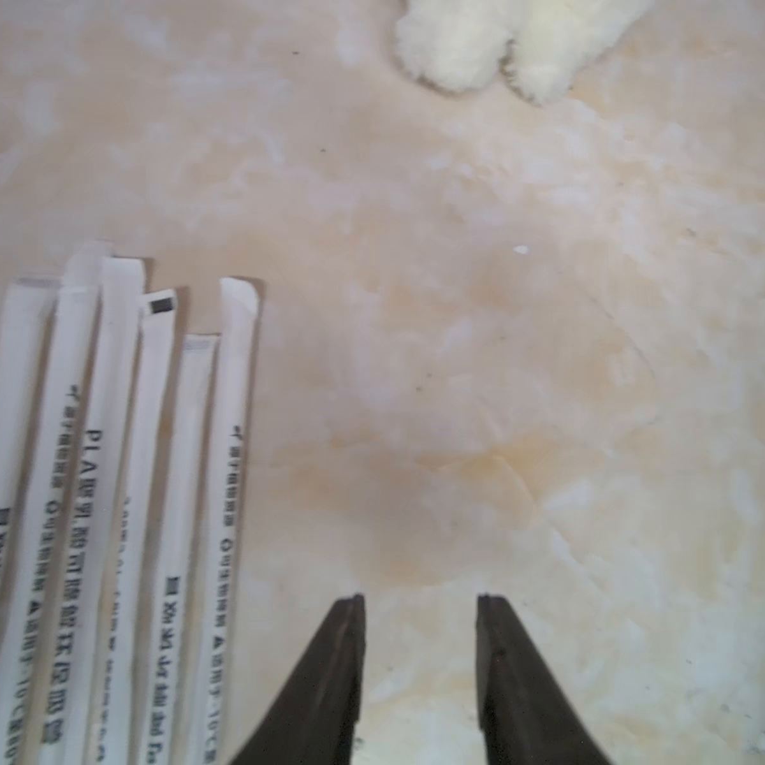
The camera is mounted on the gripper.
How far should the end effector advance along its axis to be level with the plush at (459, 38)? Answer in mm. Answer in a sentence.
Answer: Only counting the approach direction, the plush at (459, 38) is forward of the fingertip plane by 159mm.
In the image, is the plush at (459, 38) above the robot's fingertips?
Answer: Yes.
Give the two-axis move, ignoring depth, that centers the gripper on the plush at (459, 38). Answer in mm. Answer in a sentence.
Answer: The planar move that aligns the end effector with the plush at (459, 38) is 18mm to the right and 126mm up.
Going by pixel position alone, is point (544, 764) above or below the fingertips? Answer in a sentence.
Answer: Point (544, 764) appears below the fingertips in the shot.
